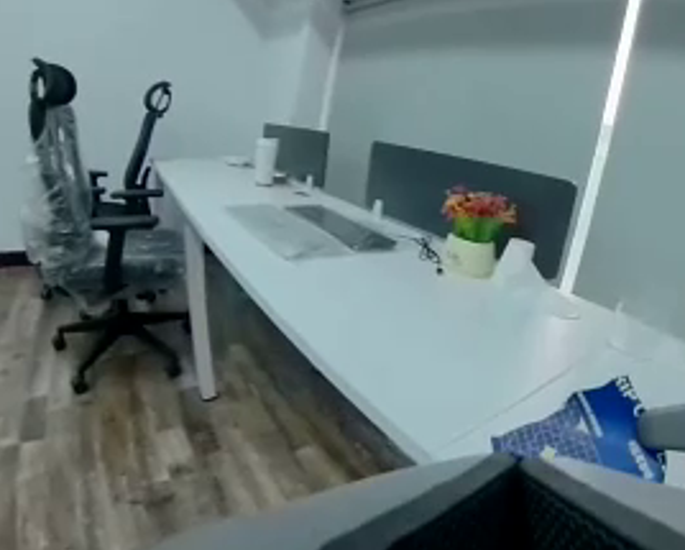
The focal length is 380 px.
Out of pixel column 676, row 459 and pixel column 169, row 249, which one is the farther away?
Answer:
Pixel column 169, row 249.
Out of pixel column 226, row 272 and pixel column 571, row 136, which one is the farther away?
Answer:
Pixel column 226, row 272.
Out of pixel column 300, row 129 and pixel column 624, row 39, which one is the farther away?
Answer:
Pixel column 300, row 129.
How far does pixel column 627, row 259 lie from the point of view of this shot?
Answer:
85 cm.
Straight-line distance, pixel column 226, row 272 to pixel column 624, row 39?
Answer:
265 cm.
how far away is pixel column 300, row 129 from pixel column 627, row 259
Answer:
149 cm.
Could you tell me how far apart pixel column 571, row 136 and pixel column 169, row 249 really are?
Answer:
157 cm.
